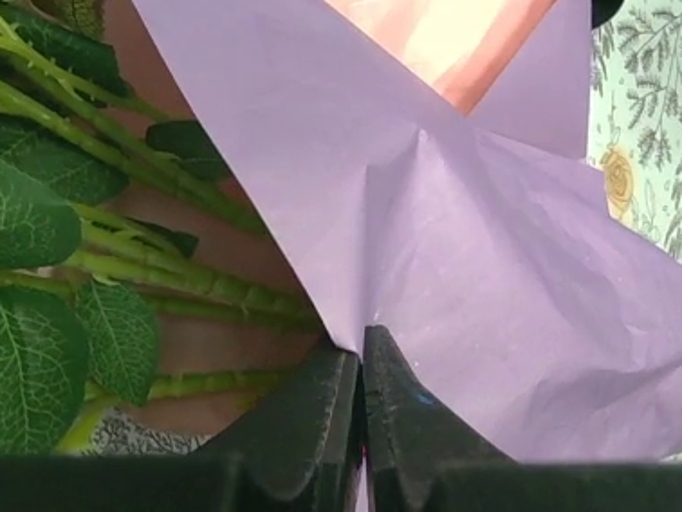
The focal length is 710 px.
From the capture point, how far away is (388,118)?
6.05 inches

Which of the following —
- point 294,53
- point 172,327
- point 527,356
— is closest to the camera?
point 294,53

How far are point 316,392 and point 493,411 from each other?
7.9 centimetres

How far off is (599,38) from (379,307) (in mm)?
263

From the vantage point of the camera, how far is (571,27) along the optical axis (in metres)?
0.28

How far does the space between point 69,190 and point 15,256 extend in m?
0.04

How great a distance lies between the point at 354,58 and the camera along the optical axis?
160 mm

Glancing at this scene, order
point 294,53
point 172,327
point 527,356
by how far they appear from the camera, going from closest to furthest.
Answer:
point 294,53 < point 527,356 < point 172,327

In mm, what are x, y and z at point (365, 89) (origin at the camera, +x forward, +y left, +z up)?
(155, -5, 37)

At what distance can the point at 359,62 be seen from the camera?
16.0 cm

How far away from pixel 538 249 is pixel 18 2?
0.461ft

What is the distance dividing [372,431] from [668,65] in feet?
1.22

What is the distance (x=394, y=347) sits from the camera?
125 millimetres

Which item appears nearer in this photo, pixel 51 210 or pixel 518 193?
pixel 51 210

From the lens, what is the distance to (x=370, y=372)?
0.11m

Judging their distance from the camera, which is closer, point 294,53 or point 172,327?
point 294,53

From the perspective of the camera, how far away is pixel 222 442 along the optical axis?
8.5 cm

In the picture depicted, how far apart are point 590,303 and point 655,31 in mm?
245

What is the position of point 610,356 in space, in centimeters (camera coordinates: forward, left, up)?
(20.0, -7.7, -2.9)

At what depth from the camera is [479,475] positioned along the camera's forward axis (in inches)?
1.31

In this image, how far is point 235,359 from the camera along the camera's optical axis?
208mm

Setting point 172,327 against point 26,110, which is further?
point 172,327

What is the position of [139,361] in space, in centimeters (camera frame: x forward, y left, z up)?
(17.6, 4.9, -2.6)
